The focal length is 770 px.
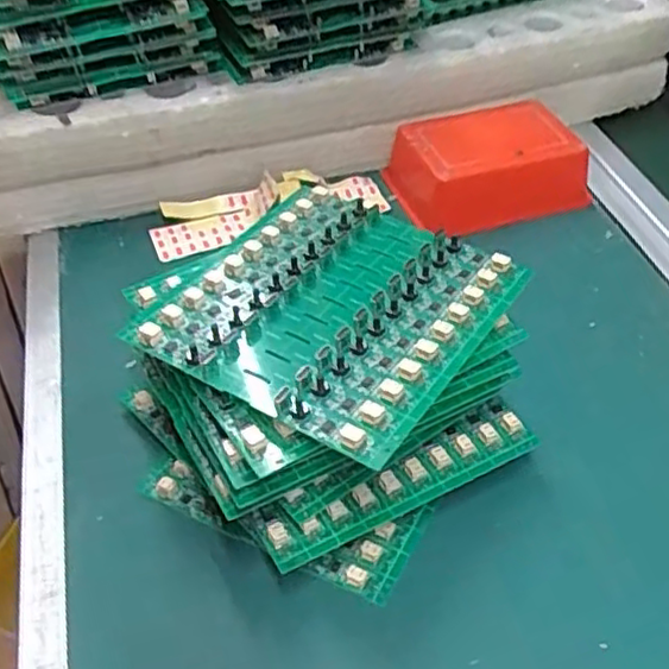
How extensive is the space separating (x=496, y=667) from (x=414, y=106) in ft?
1.304

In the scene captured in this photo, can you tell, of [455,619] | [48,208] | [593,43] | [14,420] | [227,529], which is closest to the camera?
[455,619]

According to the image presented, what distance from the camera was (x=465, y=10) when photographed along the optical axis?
610 mm

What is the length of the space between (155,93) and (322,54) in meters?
0.118

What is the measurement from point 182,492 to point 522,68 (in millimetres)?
396

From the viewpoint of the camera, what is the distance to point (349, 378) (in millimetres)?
315

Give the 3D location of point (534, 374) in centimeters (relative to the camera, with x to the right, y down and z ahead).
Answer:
(10.7, 2.2, 40.5)

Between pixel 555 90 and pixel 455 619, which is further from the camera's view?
pixel 555 90

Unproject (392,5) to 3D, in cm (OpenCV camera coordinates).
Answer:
(4.1, -22.7, 54.9)

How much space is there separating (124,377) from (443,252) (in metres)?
0.196

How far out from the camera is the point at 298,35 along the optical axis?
53.2cm

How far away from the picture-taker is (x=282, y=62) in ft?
1.743

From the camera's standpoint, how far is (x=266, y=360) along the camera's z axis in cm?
32.9

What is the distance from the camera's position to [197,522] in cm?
36.3

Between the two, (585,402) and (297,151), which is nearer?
(585,402)

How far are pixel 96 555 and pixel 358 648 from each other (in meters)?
0.128

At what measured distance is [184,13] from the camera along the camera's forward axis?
20.37 inches

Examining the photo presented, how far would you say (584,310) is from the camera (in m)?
0.457

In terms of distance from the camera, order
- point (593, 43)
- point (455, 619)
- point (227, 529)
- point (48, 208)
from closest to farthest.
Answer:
point (455, 619), point (227, 529), point (48, 208), point (593, 43)

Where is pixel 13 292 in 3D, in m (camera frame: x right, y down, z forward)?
(-0.371, -0.046, 0.910)

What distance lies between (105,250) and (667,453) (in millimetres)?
372

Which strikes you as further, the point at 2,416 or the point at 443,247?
the point at 2,416

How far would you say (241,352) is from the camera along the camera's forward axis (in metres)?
0.334
